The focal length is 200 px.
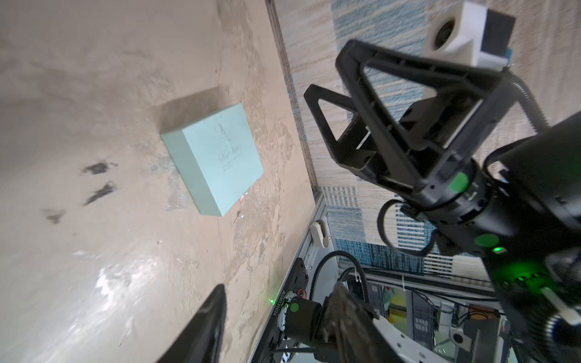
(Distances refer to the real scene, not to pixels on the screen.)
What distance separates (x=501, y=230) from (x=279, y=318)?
1.034ft

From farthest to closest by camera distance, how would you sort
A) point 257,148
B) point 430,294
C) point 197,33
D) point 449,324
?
1. point 449,324
2. point 430,294
3. point 257,148
4. point 197,33

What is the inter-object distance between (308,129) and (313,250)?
0.278 metres

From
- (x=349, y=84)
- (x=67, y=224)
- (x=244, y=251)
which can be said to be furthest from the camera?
(x=244, y=251)

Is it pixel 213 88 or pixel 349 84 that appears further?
pixel 213 88

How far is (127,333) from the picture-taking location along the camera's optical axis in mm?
164

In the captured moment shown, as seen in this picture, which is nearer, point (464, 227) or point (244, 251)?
point (464, 227)

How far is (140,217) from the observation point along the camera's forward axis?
0.176 metres

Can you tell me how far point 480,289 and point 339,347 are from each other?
0.663 meters

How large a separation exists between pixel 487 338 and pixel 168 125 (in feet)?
2.999

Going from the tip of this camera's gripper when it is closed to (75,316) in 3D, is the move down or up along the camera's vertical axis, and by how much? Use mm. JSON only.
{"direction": "down", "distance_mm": 40}

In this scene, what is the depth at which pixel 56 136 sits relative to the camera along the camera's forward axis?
13.4cm

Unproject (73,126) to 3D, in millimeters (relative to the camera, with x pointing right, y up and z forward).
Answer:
(-144, 32, 141)

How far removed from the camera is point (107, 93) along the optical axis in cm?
15.8

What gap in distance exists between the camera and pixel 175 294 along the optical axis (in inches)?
7.88

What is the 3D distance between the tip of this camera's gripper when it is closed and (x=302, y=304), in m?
0.305

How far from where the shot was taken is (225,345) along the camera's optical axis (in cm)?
8.0

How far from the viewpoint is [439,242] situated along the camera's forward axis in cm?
18.4

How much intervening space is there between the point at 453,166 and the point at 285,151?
30.5 cm

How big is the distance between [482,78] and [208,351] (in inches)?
6.51

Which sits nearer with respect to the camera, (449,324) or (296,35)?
(296,35)

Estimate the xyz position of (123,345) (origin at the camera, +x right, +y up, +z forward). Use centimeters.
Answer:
(-12.5, -12.6, 16.1)

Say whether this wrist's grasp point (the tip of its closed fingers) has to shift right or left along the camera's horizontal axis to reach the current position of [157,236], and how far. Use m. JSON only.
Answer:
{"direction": "left", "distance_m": 0.114}

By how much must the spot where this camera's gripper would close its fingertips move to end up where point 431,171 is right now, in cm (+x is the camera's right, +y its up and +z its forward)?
(8.1, 5.3, 1.4)

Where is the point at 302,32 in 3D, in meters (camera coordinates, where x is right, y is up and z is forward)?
(0.041, 0.264, 0.399)

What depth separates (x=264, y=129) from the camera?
0.341m

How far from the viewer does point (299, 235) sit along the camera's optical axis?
17.46 inches
